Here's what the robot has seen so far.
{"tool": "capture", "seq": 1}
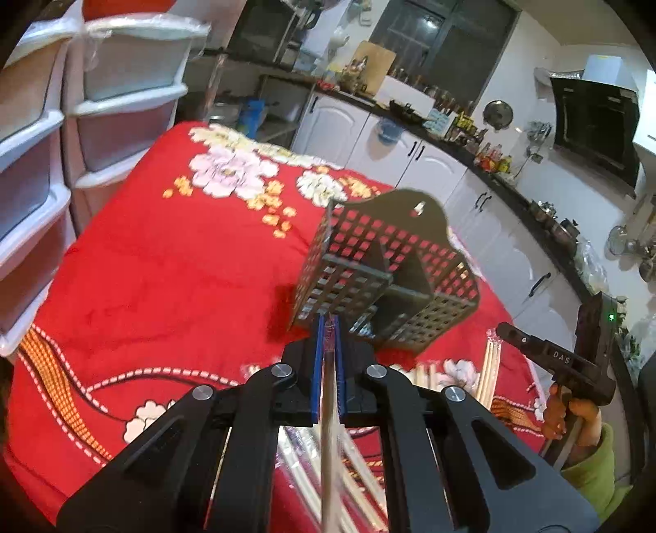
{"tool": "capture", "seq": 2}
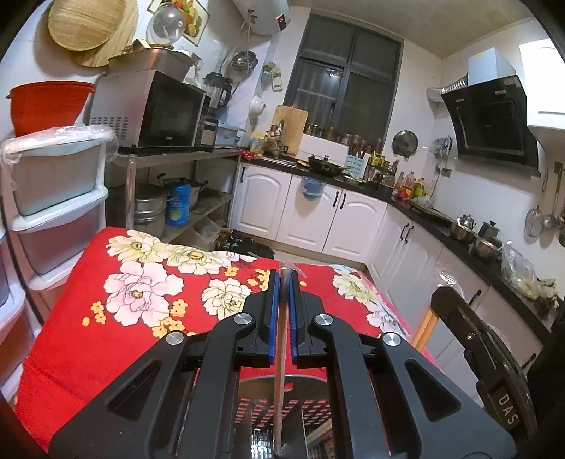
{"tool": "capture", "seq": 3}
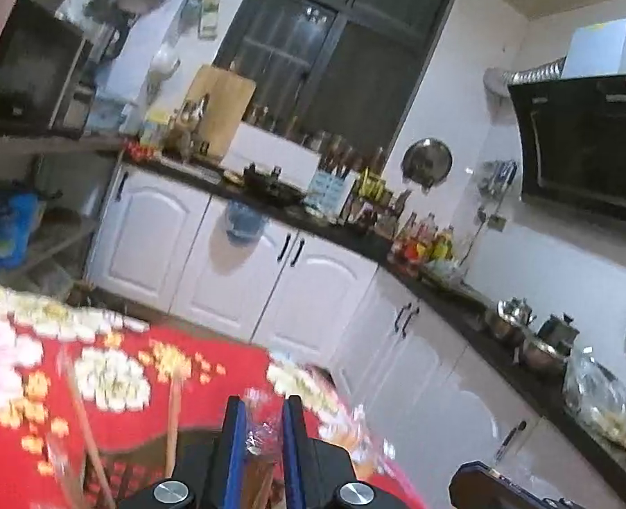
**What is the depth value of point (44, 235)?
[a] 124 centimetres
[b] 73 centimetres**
[a]

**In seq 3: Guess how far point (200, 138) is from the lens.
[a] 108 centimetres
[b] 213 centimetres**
[b]

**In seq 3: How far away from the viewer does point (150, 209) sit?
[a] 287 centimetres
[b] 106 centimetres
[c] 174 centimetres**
[c]

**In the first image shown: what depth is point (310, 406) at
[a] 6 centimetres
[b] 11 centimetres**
[a]

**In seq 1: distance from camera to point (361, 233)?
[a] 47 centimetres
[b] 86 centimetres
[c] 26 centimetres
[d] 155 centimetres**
[c]

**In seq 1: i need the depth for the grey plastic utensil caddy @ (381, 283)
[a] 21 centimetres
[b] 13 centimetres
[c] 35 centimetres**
[a]

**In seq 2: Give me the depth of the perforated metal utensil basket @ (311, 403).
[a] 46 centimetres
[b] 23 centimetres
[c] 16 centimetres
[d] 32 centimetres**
[c]

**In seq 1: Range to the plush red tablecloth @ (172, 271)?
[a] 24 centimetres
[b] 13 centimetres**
[a]

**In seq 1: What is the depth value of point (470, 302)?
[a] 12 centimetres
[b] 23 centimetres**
[b]

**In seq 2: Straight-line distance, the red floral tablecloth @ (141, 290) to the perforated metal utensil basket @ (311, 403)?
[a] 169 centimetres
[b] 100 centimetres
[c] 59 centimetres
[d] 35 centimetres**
[d]

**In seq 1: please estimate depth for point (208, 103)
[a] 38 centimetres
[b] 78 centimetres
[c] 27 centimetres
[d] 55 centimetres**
[d]

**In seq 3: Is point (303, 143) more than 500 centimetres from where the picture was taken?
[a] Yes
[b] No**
[b]

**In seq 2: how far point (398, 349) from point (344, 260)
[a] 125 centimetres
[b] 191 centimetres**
[b]

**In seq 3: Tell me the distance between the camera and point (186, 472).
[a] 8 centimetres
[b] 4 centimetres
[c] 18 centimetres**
[a]

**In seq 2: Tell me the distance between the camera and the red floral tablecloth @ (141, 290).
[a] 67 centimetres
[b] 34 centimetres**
[b]

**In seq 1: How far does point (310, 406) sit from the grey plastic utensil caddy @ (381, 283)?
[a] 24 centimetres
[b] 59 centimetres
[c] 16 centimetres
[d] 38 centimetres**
[c]

